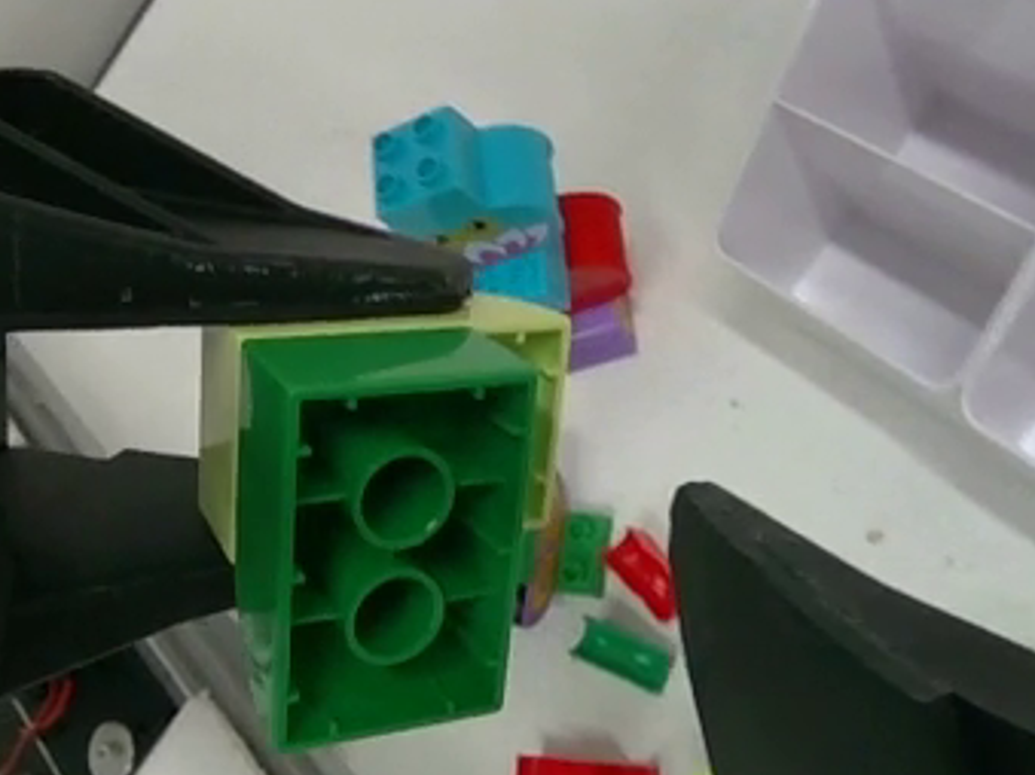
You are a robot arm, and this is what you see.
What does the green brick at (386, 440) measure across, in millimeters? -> 36 mm
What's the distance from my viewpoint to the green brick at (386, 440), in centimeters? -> 14.7 cm
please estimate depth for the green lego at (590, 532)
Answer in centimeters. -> 45.8 cm
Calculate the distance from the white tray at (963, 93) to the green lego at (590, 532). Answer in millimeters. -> 203 mm
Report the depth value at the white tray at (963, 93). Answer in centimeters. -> 40.9 cm
